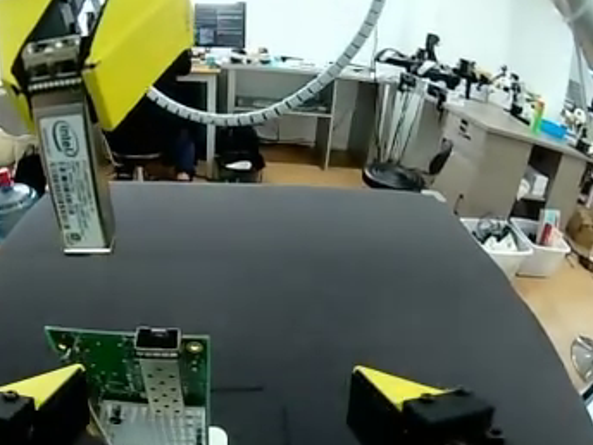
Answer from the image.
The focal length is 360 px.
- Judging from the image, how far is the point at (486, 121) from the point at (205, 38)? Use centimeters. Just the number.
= 191.6
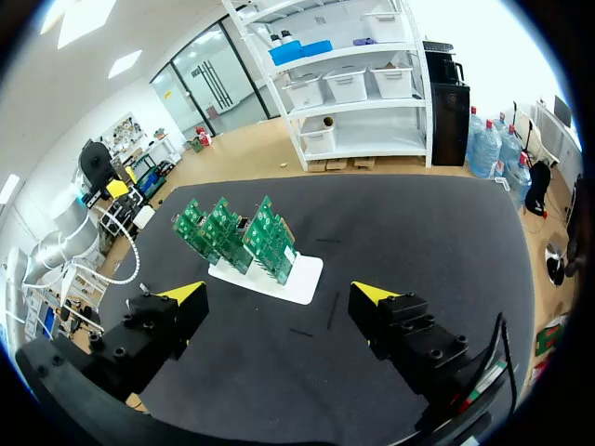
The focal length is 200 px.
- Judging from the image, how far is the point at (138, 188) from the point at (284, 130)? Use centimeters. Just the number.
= 277.6
